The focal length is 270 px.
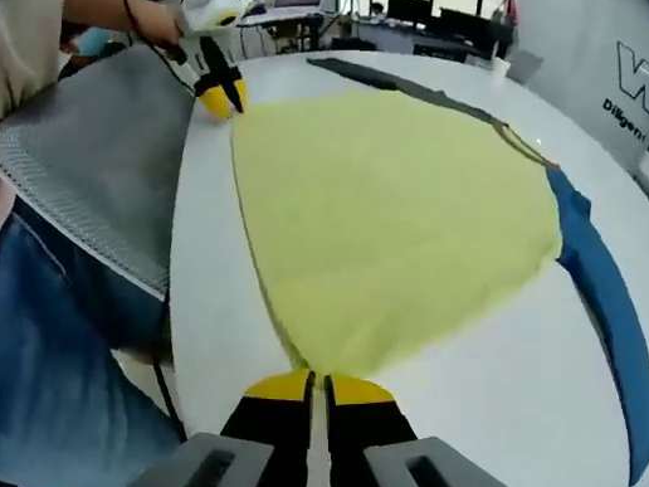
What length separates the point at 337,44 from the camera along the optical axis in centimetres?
229.6

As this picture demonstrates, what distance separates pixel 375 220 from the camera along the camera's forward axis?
20.2 cm

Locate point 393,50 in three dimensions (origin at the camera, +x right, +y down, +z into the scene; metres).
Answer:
(0.653, -1.791, 1.946)

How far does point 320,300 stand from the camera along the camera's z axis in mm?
159

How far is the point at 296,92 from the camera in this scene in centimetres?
38.9

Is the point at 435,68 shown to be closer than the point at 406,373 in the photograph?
No

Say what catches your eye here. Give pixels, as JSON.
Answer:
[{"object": "blue strip", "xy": [608, 295]}]

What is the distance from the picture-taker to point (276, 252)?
182 millimetres

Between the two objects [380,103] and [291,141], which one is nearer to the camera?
[291,141]

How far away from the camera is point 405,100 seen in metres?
0.375

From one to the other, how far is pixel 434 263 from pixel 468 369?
0.254 ft

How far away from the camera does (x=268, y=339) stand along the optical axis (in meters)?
0.144

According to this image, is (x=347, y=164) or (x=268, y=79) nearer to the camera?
(x=347, y=164)

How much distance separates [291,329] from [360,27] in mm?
3137

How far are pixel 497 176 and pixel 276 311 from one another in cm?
27.4

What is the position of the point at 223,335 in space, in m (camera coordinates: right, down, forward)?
(-0.060, 0.055, 0.144)

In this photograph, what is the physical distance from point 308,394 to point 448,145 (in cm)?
30.9

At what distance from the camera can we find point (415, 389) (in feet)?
0.408
